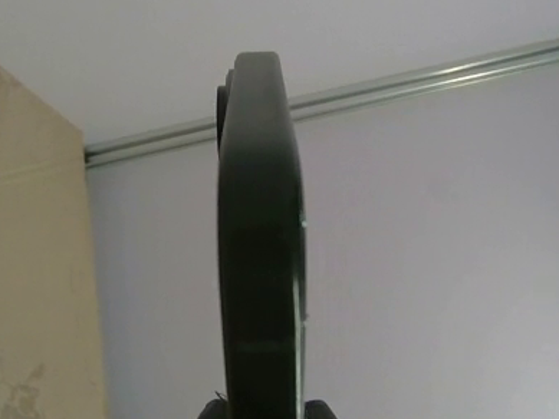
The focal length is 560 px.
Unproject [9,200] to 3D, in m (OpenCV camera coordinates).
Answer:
(-0.298, -0.010, 0.608)

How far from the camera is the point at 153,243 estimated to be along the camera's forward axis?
33.69 inches

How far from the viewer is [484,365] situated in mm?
757

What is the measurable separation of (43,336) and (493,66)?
71.5 centimetres

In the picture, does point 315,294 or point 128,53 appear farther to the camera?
point 315,294

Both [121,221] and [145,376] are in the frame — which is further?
[121,221]

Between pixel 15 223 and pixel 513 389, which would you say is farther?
pixel 513 389

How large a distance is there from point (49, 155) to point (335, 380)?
0.491m

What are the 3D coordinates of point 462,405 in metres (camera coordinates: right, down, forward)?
(0.244, 0.263, 0.748)

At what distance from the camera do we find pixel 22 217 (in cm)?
62.7

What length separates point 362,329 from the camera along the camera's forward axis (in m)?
0.788

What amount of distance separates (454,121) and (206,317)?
1.531 ft

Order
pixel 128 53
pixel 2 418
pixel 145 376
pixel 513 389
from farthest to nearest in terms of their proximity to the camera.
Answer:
1. pixel 145 376
2. pixel 513 389
3. pixel 128 53
4. pixel 2 418

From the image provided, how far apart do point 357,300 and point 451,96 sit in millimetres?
335

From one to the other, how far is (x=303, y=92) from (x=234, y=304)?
80.7 cm

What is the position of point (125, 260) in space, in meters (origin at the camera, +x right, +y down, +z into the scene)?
(-0.237, 0.079, 0.853)

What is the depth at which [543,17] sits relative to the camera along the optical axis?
2.507 feet

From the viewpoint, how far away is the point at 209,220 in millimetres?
855

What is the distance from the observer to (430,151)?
836 mm

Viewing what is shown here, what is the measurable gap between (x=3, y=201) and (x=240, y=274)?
610 mm

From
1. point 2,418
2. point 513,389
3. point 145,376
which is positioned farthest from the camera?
point 145,376

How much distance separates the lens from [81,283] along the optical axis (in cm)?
73.8

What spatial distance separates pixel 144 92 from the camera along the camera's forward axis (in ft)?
2.513
